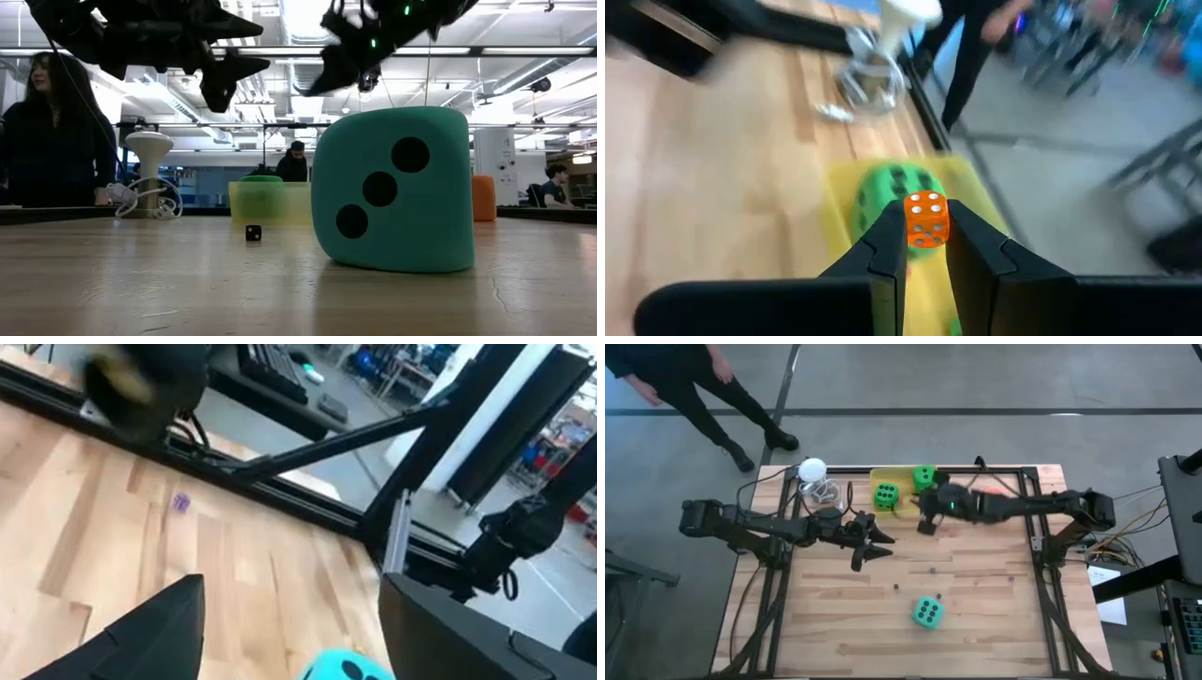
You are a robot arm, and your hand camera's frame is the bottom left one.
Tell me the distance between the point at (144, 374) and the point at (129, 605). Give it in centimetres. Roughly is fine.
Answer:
roughly 26 cm
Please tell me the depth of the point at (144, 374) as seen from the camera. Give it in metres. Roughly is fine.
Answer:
roughly 0.15 m
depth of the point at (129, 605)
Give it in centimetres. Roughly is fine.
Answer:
roughly 37 cm
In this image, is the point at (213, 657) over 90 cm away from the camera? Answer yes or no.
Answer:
no
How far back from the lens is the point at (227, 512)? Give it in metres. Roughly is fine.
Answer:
roughly 0.58 m
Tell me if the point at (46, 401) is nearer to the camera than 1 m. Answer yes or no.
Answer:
yes
